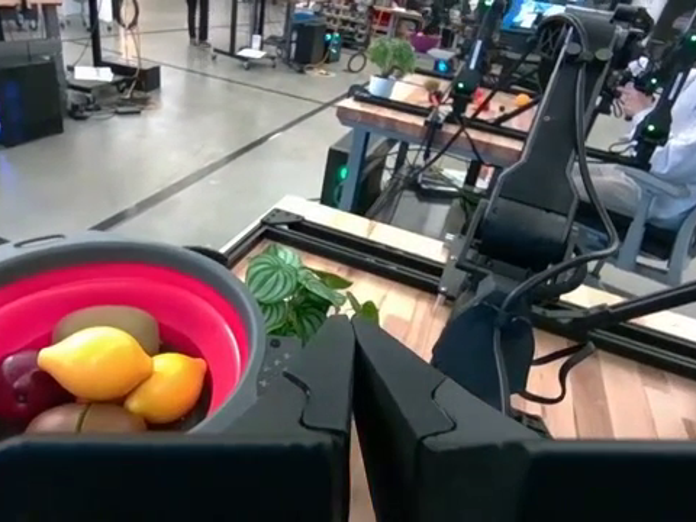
- To turn away from the yellow lemon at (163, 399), should the wrist camera pan right or left?
- Right.
- Is the yellow lemon neither right of the centre nor in the exact middle of the photo?
- Yes.
- With the camera turned upside down around its lens axis, which side of the plant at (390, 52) would the dark red fruit at (23, 392) be on, right or left?
- Right.
- Which piece, left or right, would the dark red fruit at (23, 392) land in if the picture were sliced top to bottom at a point between the plant and the dark red fruit at (23, 392)?
- Left.
- For a loop over y counting up from 0 in top-left-origin pixel coordinates, which is reached first, the plant or the yellow lemon?
- The plant.
- If the picture were mirrored top-to-bottom, would the yellow lemon then sit nearer the bottom edge than the plant?
- No.
